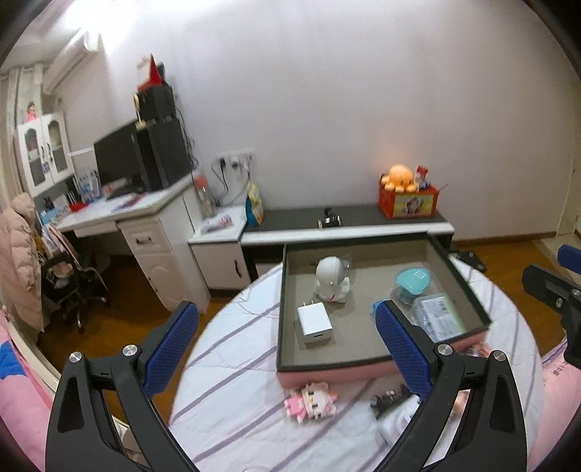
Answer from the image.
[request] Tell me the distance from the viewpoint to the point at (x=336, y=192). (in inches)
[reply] ~51.9 in.
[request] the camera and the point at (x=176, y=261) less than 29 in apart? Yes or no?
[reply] No.
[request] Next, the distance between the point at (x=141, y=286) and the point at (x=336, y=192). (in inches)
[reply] ~64.2 in.
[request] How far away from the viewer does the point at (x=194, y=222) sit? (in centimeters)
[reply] ~121.2 cm.
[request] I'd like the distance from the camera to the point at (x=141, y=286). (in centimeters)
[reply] ~151.3 cm.
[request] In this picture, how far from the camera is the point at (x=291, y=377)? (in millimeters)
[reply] ~209 mm.
